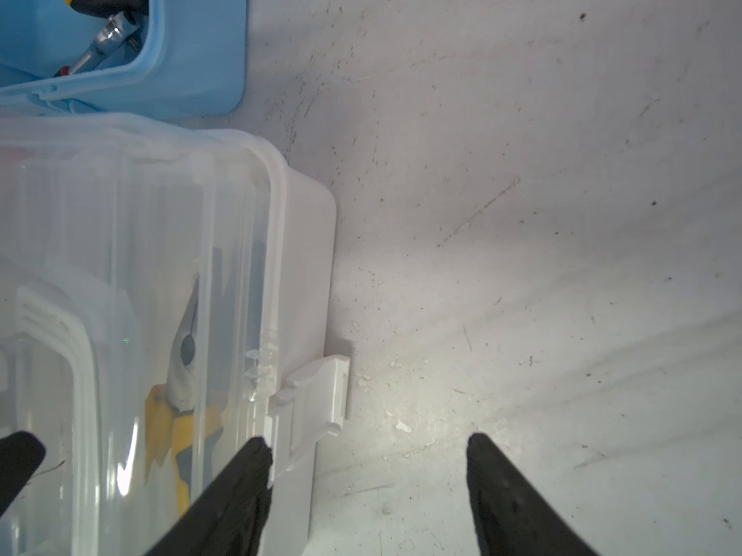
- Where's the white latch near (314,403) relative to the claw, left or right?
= left
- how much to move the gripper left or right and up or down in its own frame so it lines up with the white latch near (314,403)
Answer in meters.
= left by 0.030, down by 0.052
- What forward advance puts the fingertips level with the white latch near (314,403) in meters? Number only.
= 0.066
